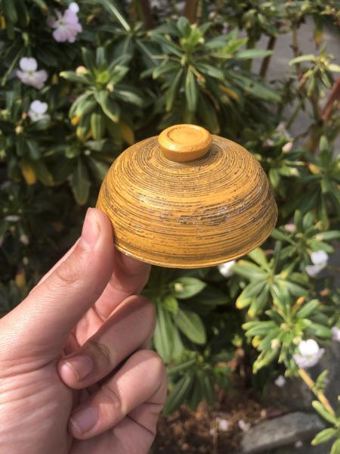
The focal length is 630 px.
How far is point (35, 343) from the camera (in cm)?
35.4
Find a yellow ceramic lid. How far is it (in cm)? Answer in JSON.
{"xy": [187, 199], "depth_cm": 32.5}
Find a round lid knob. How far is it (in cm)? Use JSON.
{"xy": [184, 142], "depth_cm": 33.5}
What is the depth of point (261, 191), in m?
0.342
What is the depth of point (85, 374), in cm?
38.4
